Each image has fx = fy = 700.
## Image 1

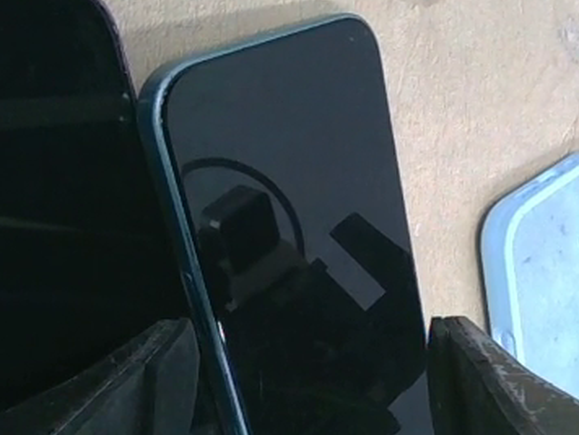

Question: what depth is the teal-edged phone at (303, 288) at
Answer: Roughly 7 inches.

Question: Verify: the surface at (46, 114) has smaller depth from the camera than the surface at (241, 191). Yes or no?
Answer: Yes

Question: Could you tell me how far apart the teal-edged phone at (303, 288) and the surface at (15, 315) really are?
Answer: Straight line: 3 inches.

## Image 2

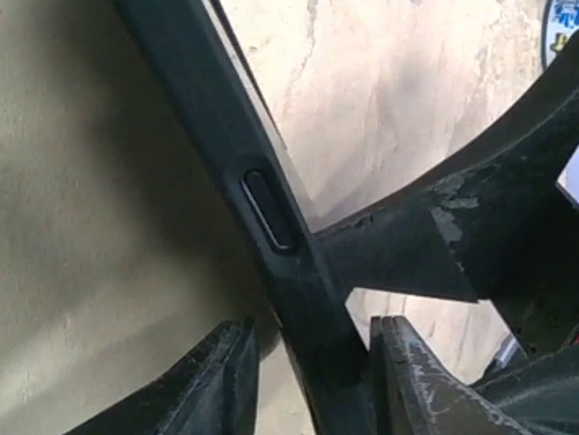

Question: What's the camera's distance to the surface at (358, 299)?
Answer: Roughly 11 inches.

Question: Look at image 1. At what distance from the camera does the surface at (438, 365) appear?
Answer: Approximately 5 inches.

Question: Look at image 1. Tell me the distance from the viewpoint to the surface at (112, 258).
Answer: 6 inches or so.

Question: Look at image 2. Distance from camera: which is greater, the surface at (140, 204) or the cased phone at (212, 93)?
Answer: The surface at (140, 204), it's more distant.

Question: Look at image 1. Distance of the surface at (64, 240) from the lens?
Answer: Roughly 5 inches from the viewpoint.

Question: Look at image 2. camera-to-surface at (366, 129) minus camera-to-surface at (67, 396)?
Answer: 4 inches.

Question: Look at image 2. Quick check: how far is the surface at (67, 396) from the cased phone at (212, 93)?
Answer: Straight line: 3 inches.

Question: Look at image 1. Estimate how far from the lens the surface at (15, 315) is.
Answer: That's 5 inches.

